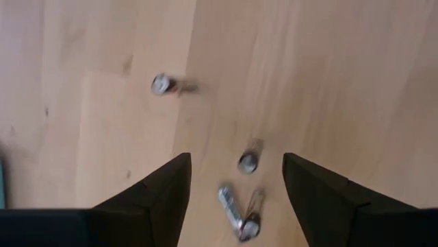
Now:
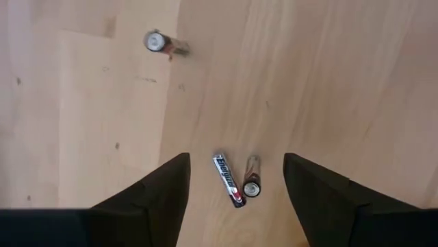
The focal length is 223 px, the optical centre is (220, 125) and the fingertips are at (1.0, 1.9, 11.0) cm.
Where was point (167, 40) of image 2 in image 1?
[172, 82]
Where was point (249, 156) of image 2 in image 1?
[254, 189]
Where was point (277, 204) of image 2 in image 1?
[282, 239]
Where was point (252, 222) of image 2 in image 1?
out of view
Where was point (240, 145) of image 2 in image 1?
[246, 179]
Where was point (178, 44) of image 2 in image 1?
[185, 83]
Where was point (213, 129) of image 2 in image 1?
[219, 161]
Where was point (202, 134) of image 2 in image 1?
[208, 166]
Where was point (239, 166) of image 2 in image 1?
[244, 199]
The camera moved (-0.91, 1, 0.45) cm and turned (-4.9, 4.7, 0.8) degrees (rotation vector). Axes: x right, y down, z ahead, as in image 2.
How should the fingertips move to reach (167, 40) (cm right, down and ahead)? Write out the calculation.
Match in image 1: (172, 82)
Lens distortion: small
Corrected for the turn = (172, 82) rotated by (4.9, -4.7, -0.8) degrees = (150, 61)
Shift in y = 61 − 40 = 21 px
Pixels from centre = 61 − 125 = -64 px
Depth = (focal length × move down − pixels from centre × move ahead) / shift = (223 × 1 − (-64) × 0.45) / 21 = (223 − (-28.8)) / 21 = 251.8 / 21 = 12.0 cm
Right of the camera = (x − centre x) × depth / focal length = (167 − 220) × 12.0 / 223 = -2.9 cm
Down from the camera = (y − centre y) × depth / focal length = (40 − 125) × 12.0 / 223 = -4.6 cm
From the fingertips = (right, down, depth) − fingertips = (-2.9, -4.6, 12.0) − (1.0, 1.9, 11.0) = (-3.9, -6.5, 1.0) cm
Between the fingers? no
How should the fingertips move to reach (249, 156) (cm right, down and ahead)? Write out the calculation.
Match in image 1: (254, 189)
Lens distortion: small
Corrected for the turn = (254, 189) rotated by (4.9, -4.7, -0.8) degrees = (236, 168)
Shift in x = 236 − 249 = -13 px
Pixels from centre = 236 − 220 = 16 px
Depth = (focal length × move right − pixels from centre × move ahead) / shift = (223 × (-0.91) − 16 × 0.45) / (-13) = (-202.93 − 7.2) / (-13) = -210.13 / (-13) = 16.2 cm
Right of the camera = (x − centre x) × depth / focal length = (249 − 220) × 16.2 / 223 = 2.1 cm
Down from the camera = (y − centre y) × depth / focal length = (156 − 125) × 16.2 / 223 = 2.3 cm
From the fingertips = (right, down, depth) − fingertips = (2.1, 2.3, 16.2) − (1.0, 1.9, 11.0) = (1.1, 0.4, 5.2) cm
Between the fingers? no
